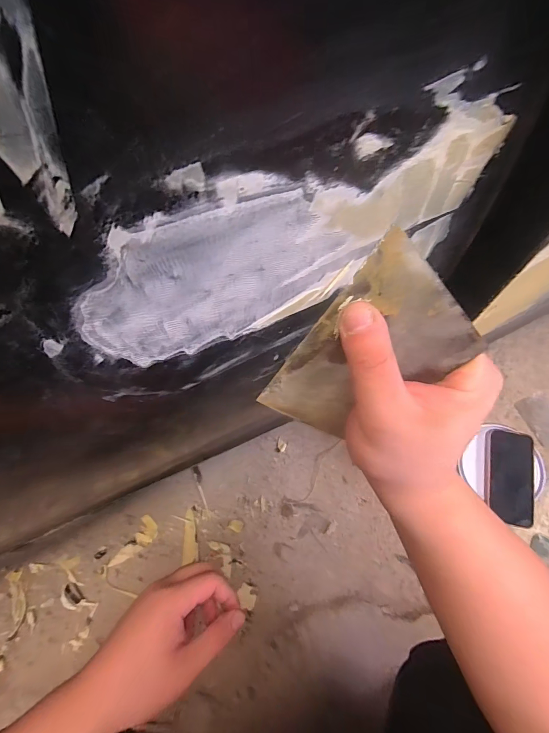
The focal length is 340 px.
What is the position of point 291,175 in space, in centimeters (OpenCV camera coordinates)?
(0.5, -5.6, 10.0)

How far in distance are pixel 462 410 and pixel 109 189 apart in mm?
175

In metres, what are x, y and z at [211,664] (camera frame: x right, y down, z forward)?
(-0.120, 0.568, 0.656)

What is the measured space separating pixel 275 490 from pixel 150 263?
72.8cm

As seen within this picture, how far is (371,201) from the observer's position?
12.2 centimetres

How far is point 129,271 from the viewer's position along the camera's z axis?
104 mm

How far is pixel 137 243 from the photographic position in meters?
0.098

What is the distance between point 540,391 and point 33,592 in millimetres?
1226

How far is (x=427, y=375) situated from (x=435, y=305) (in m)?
0.046

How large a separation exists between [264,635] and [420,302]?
2.529ft

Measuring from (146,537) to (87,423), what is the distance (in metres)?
0.675

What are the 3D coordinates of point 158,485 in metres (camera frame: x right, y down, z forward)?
(-0.258, 0.263, 0.763)

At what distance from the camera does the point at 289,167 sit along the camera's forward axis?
98 millimetres

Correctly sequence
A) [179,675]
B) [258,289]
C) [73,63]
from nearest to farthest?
[73,63], [258,289], [179,675]

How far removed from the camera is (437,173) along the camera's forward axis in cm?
12.4

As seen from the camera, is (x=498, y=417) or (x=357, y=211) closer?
(x=357, y=211)

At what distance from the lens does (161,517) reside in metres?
0.750

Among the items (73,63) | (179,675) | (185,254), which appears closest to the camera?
(73,63)

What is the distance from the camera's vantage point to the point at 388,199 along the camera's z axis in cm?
12.5

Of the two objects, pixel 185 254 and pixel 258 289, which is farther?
pixel 258 289

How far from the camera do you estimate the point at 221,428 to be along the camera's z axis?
16.48 inches

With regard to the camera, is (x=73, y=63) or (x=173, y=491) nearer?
(x=73, y=63)

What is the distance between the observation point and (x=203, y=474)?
2.569ft
